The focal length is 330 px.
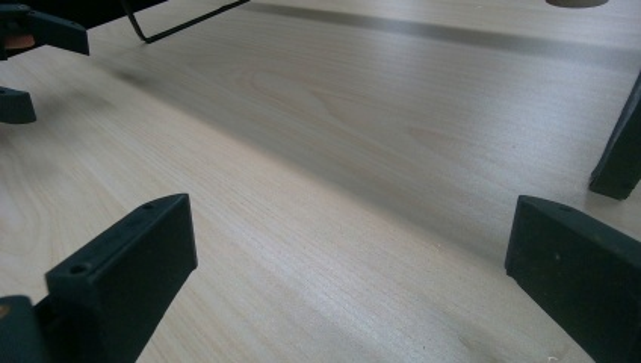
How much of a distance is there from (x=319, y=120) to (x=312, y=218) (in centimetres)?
7.7

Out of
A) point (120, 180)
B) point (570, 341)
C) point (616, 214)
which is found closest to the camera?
point (570, 341)

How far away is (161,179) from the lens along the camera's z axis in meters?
0.184

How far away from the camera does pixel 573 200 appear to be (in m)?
0.134

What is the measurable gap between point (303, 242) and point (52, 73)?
37.0cm

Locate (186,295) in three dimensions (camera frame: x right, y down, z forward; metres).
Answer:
(-0.052, 0.045, 0.129)

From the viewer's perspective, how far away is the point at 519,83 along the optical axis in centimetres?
19.9

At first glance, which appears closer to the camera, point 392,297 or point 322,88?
point 392,297

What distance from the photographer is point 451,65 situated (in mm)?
227

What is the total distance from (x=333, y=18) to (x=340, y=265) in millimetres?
282

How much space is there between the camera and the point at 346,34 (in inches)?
11.64

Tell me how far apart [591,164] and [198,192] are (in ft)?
0.615

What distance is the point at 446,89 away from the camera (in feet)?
0.676

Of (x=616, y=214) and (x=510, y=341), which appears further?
(x=616, y=214)

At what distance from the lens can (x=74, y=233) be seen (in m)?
0.164

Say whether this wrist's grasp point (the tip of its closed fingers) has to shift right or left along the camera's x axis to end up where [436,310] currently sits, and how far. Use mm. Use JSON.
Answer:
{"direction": "right", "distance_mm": 31}

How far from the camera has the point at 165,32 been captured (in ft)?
1.235

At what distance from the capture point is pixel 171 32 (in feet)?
1.240

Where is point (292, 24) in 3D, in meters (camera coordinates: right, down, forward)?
(-0.028, -0.162, 0.337)

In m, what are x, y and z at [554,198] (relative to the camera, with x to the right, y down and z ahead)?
(0.098, 0.007, 0.136)

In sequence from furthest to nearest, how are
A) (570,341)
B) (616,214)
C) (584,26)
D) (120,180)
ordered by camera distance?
(584,26), (120,180), (616,214), (570,341)

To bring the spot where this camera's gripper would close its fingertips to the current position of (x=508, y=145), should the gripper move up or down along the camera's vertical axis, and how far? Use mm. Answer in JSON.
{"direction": "up", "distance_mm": 26}

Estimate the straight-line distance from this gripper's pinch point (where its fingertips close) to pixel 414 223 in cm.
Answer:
4.1

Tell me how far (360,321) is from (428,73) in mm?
176

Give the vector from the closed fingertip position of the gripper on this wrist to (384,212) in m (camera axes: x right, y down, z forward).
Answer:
(0.020, 0.005, 0.032)

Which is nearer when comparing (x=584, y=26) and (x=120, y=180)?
(x=120, y=180)

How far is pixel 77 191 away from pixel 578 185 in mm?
256
